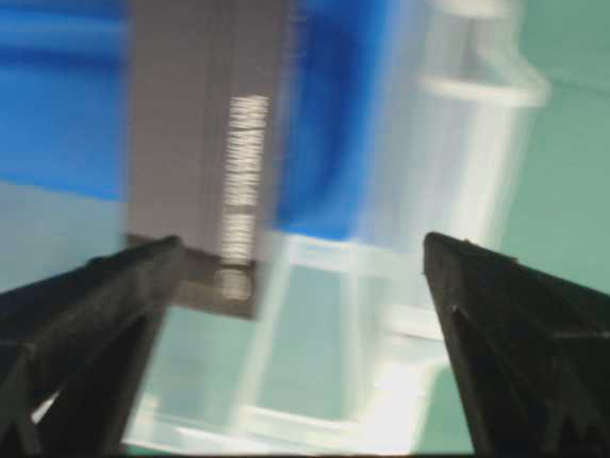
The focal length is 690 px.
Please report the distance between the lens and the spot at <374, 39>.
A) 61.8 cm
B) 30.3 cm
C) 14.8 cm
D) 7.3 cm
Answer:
B
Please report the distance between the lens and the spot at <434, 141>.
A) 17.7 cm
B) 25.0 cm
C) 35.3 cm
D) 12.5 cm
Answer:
A
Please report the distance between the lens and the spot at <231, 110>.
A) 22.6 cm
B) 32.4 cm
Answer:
A
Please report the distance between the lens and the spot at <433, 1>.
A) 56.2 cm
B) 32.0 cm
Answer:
B
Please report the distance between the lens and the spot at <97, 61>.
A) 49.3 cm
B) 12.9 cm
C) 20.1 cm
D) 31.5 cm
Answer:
D
